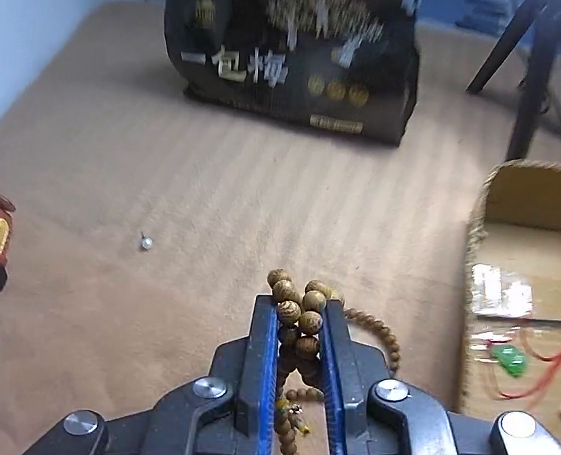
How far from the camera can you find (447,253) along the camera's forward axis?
11.33 inches

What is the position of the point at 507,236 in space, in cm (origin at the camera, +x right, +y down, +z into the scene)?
(17.0, 0.9, 27.9)

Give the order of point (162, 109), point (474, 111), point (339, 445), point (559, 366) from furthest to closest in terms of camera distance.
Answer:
1. point (162, 109)
2. point (474, 111)
3. point (559, 366)
4. point (339, 445)

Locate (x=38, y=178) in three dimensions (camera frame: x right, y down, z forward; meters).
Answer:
(-0.258, -0.048, 0.388)

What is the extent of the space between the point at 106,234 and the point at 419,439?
325 millimetres

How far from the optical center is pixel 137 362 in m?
0.27

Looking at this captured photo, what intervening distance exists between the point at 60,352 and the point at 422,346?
266 mm

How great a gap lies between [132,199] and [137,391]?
170 millimetres

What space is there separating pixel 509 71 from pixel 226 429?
465 mm

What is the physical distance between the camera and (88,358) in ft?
0.91

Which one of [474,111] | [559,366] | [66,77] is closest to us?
[559,366]

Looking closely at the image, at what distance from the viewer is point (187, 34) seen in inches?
14.16

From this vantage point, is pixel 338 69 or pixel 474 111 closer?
pixel 338 69

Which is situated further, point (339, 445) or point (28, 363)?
point (28, 363)

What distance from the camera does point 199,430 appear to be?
0.07 m

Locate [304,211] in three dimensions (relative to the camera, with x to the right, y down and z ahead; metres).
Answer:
(0.019, -0.013, 0.325)

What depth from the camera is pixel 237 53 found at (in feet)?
1.16

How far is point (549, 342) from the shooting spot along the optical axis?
232 mm

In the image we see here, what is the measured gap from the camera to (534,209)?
0.27 metres

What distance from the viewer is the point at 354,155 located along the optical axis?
13.80 inches

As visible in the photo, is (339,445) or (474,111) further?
(474,111)

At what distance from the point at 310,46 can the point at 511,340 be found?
0.27 metres

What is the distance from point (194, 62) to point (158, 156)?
9.8cm
